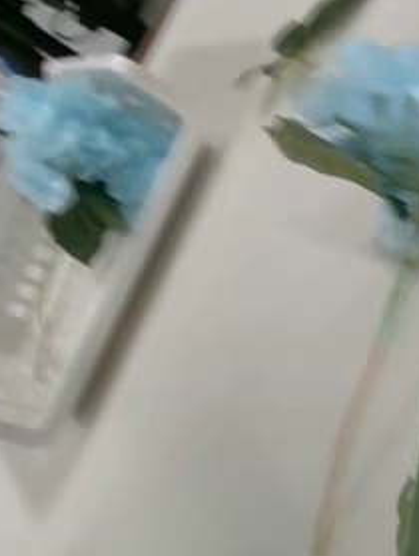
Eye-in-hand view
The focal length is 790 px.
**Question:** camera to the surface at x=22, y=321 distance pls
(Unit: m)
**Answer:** 0.969 m

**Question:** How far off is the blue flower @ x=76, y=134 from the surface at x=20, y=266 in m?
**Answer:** 0.269 m

